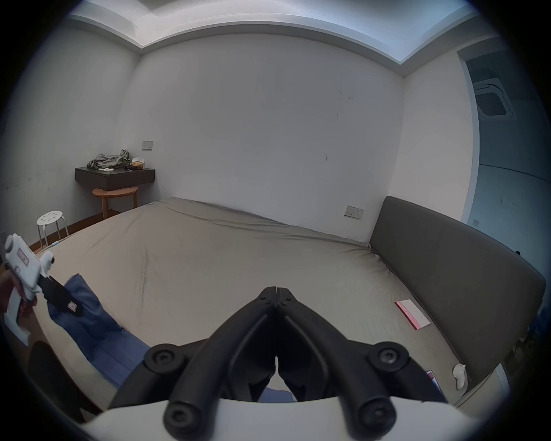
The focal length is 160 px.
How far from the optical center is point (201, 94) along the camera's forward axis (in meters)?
1.123

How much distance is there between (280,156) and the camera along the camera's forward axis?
1.272 meters

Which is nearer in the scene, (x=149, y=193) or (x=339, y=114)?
(x=339, y=114)

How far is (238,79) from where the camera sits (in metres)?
1.076

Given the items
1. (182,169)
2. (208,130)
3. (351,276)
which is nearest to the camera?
(351,276)

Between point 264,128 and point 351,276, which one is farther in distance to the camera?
point 264,128

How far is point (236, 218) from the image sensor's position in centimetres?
125.2

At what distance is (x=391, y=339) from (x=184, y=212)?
4.713 feet

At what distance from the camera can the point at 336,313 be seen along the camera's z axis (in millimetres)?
539

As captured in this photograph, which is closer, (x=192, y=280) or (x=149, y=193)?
(x=192, y=280)

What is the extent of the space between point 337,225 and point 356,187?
1.248 feet

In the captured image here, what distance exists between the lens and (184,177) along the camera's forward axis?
4.493 feet

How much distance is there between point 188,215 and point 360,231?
1.481 meters

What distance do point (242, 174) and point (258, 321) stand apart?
4.468 ft

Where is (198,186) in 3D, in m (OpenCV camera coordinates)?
(-0.709, -0.322, 1.386)

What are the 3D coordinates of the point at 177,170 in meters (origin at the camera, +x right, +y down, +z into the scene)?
(-0.943, -0.491, 1.351)

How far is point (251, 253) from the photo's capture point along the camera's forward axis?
33.03 inches

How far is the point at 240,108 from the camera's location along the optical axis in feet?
3.817

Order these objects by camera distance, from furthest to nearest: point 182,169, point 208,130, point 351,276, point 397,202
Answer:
point 182,169 > point 208,130 > point 397,202 > point 351,276

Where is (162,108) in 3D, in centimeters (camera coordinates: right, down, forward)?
(-116.2, -116.5, 115.9)

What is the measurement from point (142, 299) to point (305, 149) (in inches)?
54.39

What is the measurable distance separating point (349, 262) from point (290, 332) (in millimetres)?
1046

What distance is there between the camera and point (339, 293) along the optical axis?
0.663m
